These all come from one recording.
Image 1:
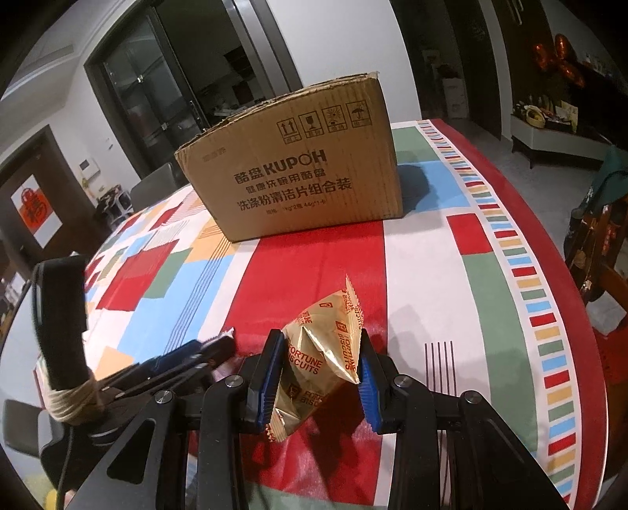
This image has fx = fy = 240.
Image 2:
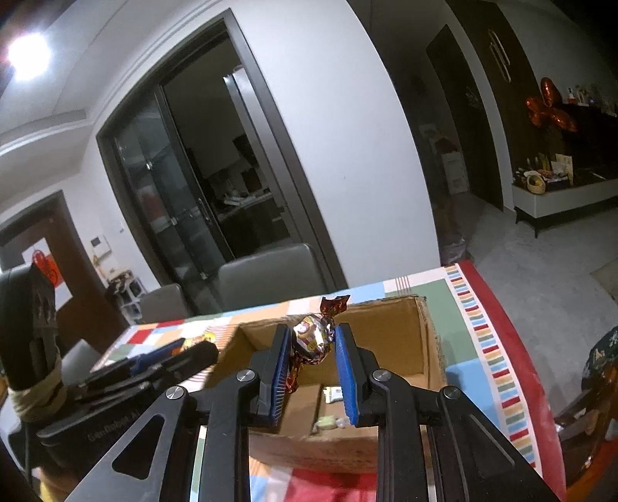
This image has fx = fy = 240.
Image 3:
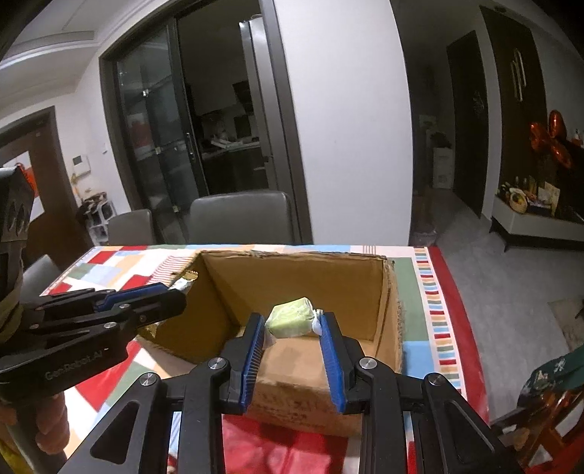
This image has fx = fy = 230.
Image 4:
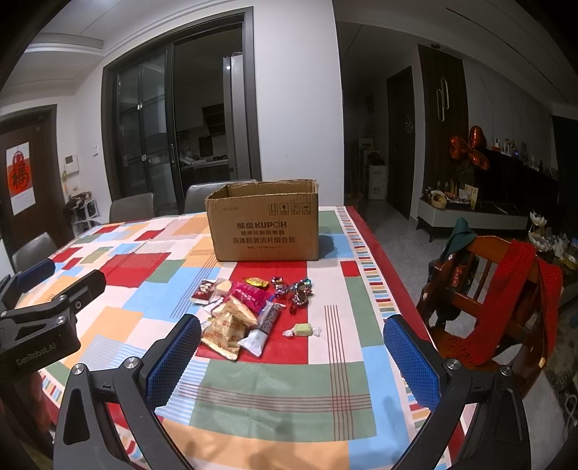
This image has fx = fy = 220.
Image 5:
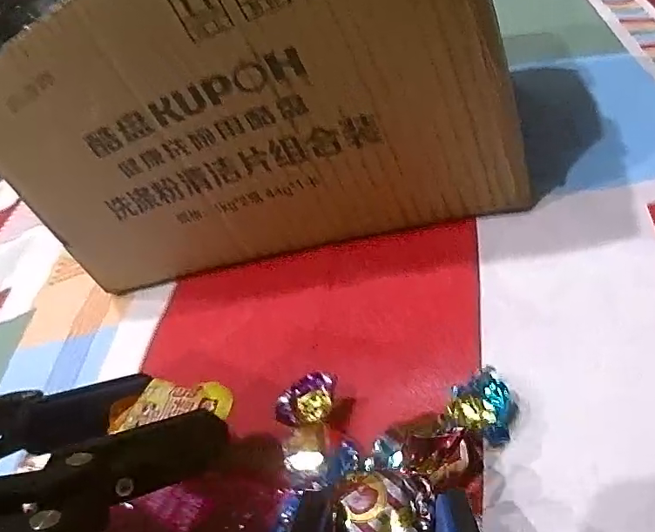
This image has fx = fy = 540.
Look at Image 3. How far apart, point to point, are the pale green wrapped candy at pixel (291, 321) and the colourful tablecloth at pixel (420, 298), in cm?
33.5
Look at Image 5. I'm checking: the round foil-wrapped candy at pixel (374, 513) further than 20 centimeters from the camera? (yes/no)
no
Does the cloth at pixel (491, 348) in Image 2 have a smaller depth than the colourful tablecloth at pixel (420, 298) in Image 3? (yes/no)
yes
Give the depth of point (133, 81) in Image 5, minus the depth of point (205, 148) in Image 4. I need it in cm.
-343.8
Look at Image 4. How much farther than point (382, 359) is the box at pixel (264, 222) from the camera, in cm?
19.8
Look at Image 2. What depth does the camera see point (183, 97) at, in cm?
214.0
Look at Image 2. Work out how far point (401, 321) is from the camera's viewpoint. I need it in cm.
24.4
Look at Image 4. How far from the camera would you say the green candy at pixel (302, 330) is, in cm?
30.0
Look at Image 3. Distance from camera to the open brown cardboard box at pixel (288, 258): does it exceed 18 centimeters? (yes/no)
yes
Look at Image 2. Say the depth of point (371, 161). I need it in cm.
110.0
